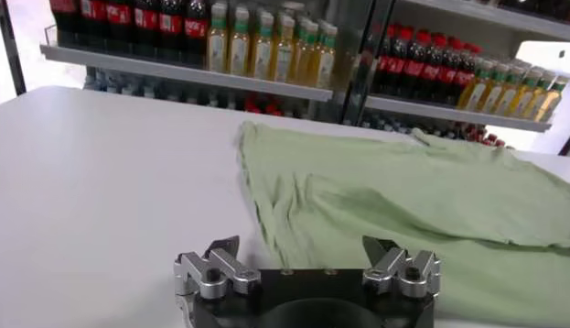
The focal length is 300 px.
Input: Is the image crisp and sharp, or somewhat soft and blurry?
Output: Somewhat soft and blurry
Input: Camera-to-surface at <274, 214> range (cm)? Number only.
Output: 28.7
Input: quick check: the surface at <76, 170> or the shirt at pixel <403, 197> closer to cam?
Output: surface at <76, 170>
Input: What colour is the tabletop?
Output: The tabletop is white.
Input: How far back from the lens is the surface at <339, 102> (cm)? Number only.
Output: 101.3
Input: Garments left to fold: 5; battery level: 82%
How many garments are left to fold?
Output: 5 garments
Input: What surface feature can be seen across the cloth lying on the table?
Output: Wrinkles and folds
